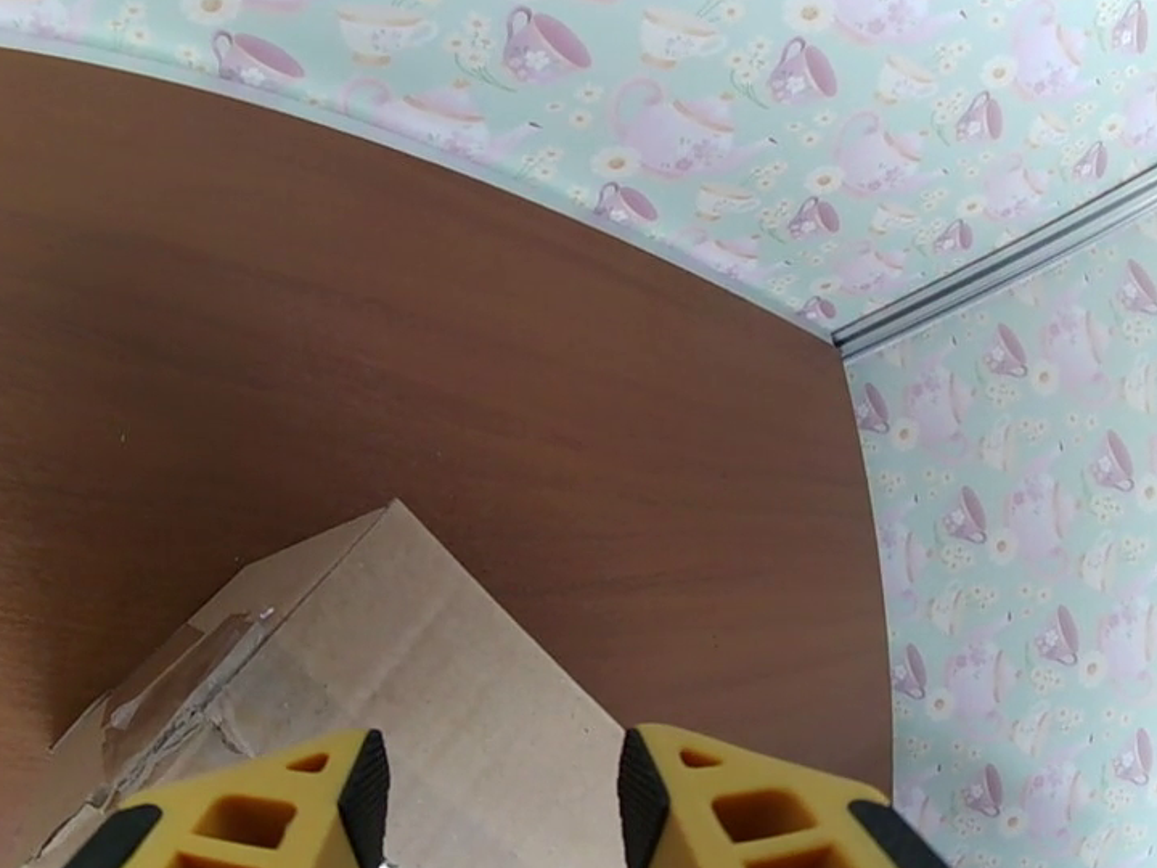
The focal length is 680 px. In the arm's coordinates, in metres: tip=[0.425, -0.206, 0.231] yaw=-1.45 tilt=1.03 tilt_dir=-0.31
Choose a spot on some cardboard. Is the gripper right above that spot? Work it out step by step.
Cardboard: pixel (362, 626)
Spot straight below the gripper: (375, 725)
Offset right in the image ≈ -0.003 m
Offset up in the image ≈ 0.022 m
Image right, in the arm's axes = (cos(yaw), sin(yaw)) = (cos(-1.45), sin(-1.45)) = (0.121, -0.993)
Image up, in the arm's axes = (-sin(yaw), cos(yaw)) = (0.993, 0.121)
Move = offset right × image right + offset up × image up = -0.003 × (0.121, -0.993) + 0.022 × (0.993, 0.121) = (0.021, 0.006) m
New position = tip + move = (0.425, -0.206) + (0.021, 0.006) = (0.446, -0.200) m
Distance to move = √(0.021² + 0.006²) = 0.022 m
Lined up (within 0.02 m)? 0.022 ≥ 0.02, so no
